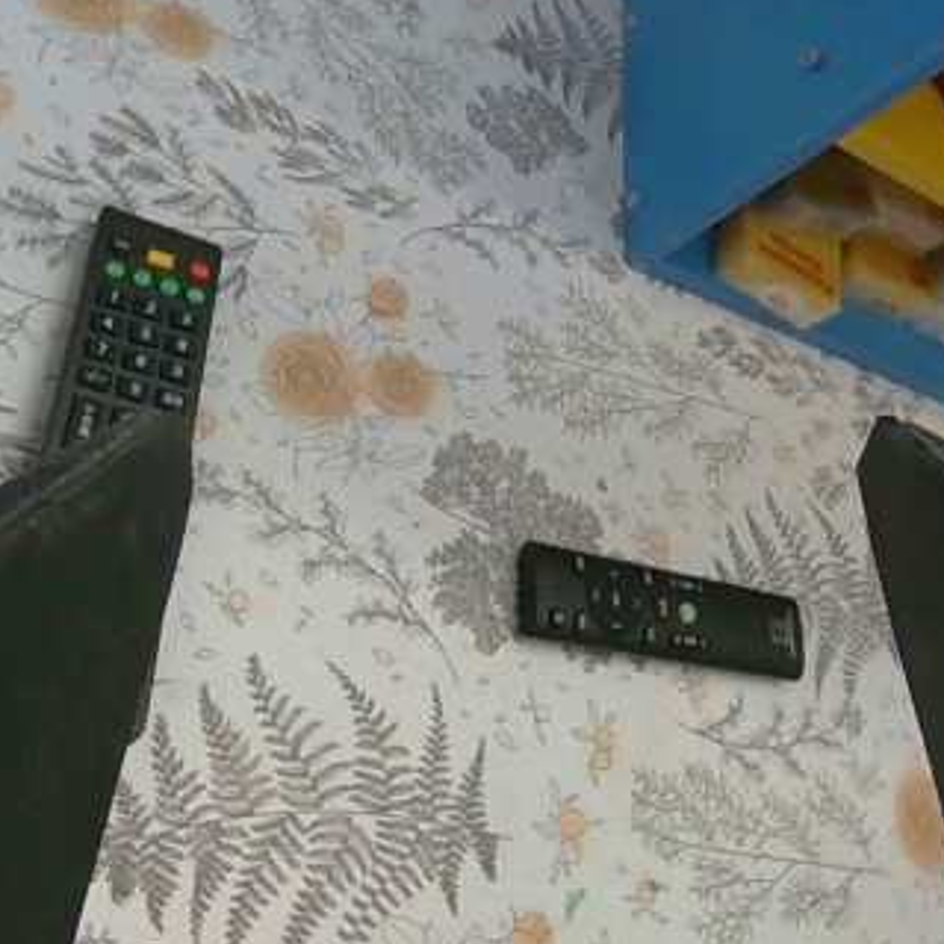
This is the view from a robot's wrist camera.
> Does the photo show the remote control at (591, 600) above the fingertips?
no
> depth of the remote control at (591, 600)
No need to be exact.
471 millimetres
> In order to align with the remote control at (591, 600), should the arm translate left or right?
right
